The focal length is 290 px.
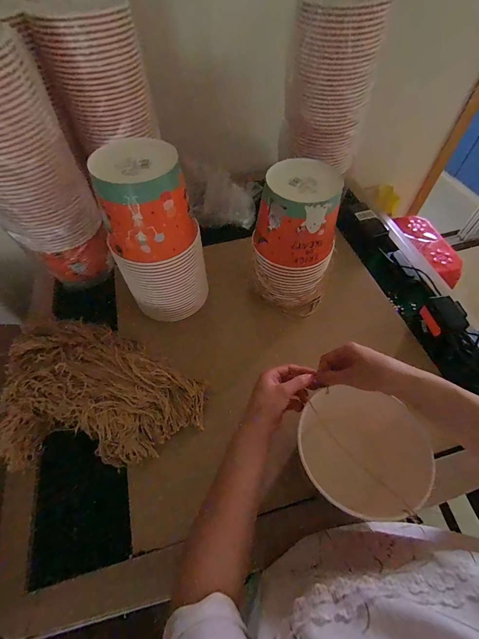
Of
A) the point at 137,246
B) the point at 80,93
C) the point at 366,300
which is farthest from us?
the point at 366,300

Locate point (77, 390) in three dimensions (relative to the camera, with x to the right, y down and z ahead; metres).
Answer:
(-0.261, 0.114, 0.473)

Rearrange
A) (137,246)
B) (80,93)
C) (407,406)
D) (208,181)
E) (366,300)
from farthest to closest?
(208,181), (366,300), (80,93), (137,246), (407,406)

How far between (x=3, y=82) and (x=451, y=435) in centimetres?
73.8

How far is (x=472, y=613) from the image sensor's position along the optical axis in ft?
0.77

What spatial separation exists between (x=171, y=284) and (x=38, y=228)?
0.26 m

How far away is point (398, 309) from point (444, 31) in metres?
1.07

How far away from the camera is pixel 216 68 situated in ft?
2.48

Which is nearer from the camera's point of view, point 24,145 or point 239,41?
point 24,145

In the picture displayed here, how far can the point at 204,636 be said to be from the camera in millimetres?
269

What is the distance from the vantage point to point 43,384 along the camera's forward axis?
0.49 meters

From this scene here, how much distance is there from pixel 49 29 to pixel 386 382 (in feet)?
2.36

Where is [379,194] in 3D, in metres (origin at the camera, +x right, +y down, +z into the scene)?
(0.578, -0.517, 1.208)

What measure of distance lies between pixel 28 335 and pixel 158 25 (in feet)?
2.47

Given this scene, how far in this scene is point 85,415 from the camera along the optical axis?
464 mm

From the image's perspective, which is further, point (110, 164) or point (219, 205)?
point (219, 205)

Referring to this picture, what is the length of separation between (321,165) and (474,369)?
0.47m

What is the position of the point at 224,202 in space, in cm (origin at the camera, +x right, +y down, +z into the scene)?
(-3.8, -30.0, 75.1)

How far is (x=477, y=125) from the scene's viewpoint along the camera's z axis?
1902mm

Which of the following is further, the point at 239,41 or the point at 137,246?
the point at 239,41

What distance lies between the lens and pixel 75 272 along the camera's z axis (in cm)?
64.4

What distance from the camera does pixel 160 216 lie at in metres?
0.43

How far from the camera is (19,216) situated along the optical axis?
19.72 inches
